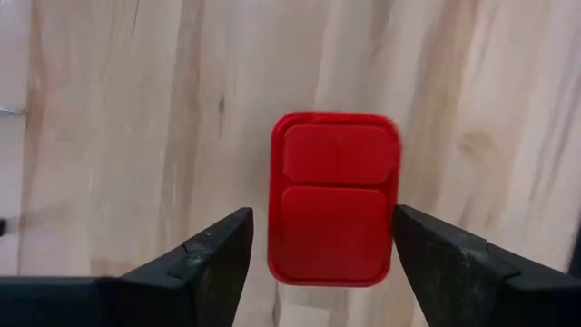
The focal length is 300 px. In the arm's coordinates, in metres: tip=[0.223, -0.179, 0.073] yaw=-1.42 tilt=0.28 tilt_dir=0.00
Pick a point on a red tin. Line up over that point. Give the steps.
Red tin: pixel (333, 197)
Where the gripper would land: (319, 217)
Offset right in the picture: about 0.004 m
Offset up in the picture: about 0.007 m
Picture right, in the arm's axes = (cos(yaw), sin(yaw)) = (cos(-1.42), sin(-1.42)) = (0.150, -0.989)
Picture up, in the arm's axes = (-sin(yaw), cos(yaw)) = (0.989, 0.150)
Move = offset right * picture right + offset up * picture up = 0.004 * (0.150, -0.989) + 0.007 * (0.989, 0.150) = (0.008, -0.003) m
Goal = tip + move = (0.223, -0.179) + (0.008, -0.003) = (0.231, -0.182) m
Length of the move = sqrt(0.008^2 + (-0.003)^2) = 0.009 m
Lined up before the move (within 0.02 m)? 0.009 < 0.02, so yes
